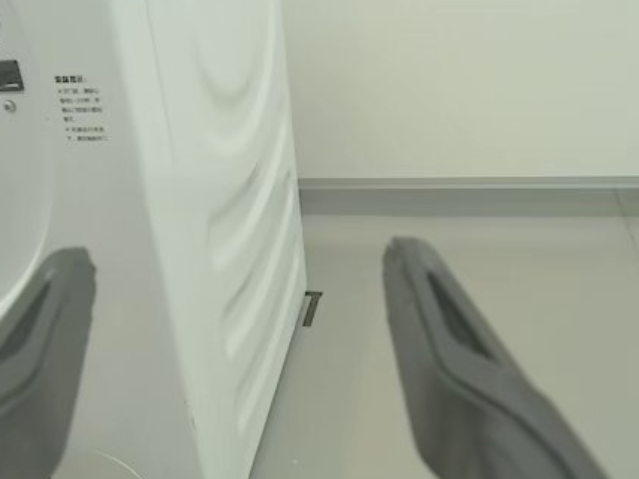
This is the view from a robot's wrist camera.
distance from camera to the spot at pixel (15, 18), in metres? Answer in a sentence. Measured from the camera, the spot at pixel (15, 18) is 0.454 metres away.
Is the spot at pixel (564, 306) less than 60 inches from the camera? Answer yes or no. Yes.
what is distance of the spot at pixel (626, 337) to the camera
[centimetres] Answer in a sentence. The spot at pixel (626, 337) has a depth from the camera of 93.7 centimetres.
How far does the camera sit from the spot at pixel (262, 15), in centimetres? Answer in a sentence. The depth of the spot at pixel (262, 15) is 72.7 centimetres.
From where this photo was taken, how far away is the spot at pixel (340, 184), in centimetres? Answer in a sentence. Relative to the camera, the spot at pixel (340, 184) sits at a depth of 120.6 centimetres.
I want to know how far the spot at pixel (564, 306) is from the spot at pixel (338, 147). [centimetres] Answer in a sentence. The spot at pixel (564, 306) and the spot at pixel (338, 147) are 39.8 centimetres apart.
